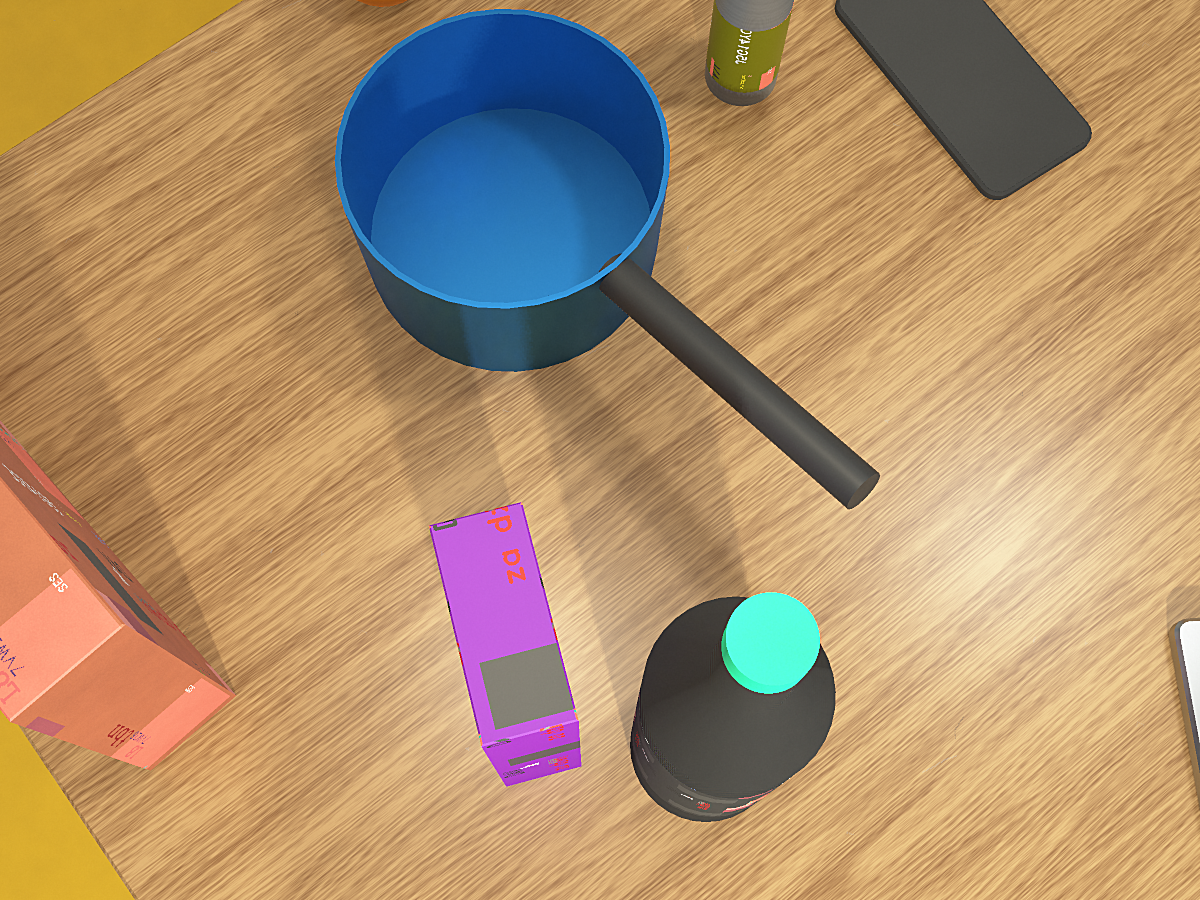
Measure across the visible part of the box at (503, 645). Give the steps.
Physical span ≈ 3.9 cm
Opposite edges: (460, 657), (555, 633)
Apparent span = sqrt((555 - 460)^2 + (657 - 633)^2) = 98 px
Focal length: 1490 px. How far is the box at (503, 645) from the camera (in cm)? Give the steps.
Depth = focal length * physical span / apparent span = 1490 * 3.9 / 98 = 59.3 cm
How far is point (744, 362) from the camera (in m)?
0.710
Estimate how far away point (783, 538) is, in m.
0.796
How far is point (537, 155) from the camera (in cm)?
85.9
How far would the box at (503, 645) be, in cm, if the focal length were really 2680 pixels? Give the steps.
Depth = focal length * physical span / apparent span = 2680 * 3.9 / 98 = 106.7 cm
